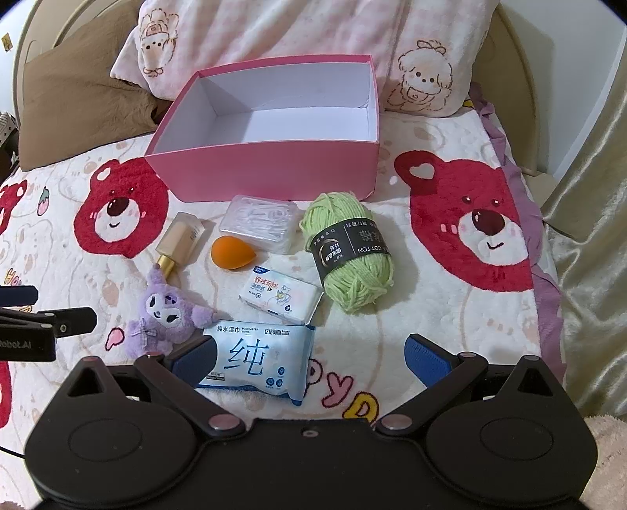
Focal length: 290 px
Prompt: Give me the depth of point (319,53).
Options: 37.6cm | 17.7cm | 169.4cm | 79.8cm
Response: 37.6cm

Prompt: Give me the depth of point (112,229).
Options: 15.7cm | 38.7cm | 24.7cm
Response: 38.7cm

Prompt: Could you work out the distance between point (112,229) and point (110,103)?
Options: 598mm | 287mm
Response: 287mm

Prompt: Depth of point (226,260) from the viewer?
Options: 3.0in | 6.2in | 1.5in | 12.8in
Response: 12.8in

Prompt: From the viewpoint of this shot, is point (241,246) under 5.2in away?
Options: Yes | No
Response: No

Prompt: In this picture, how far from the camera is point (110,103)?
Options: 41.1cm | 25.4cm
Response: 41.1cm

